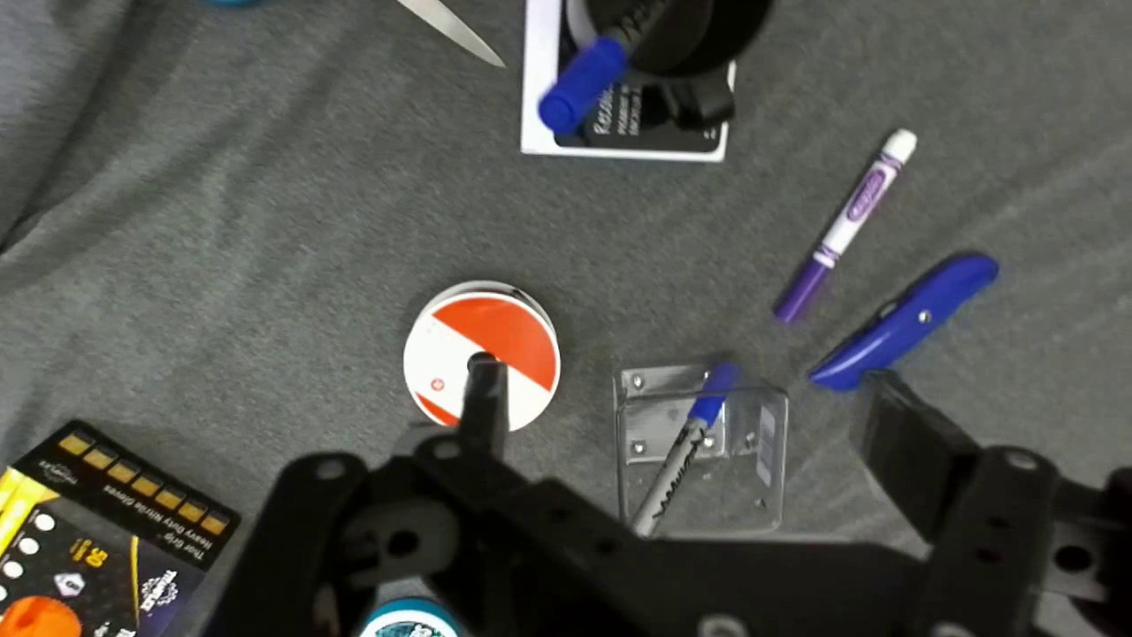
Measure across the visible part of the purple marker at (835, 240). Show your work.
Real size ≈ 14.1 cm
Opposite edges: (782, 320), (909, 131)
Apparent size = √((909 − 782)² + (320 − 131)²) = 228 px
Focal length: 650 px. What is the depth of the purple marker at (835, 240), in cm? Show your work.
Distance = focal length × real size / apparent size = 650 × 14.1 / 228 = 40.2 cm
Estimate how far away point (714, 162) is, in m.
0.410
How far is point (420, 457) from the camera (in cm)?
11.4
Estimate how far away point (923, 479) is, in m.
0.133
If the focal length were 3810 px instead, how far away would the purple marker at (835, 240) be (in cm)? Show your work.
Distance = focal length × real size / apparent size = 3810 × 14.1 / 228 = 235.6 cm
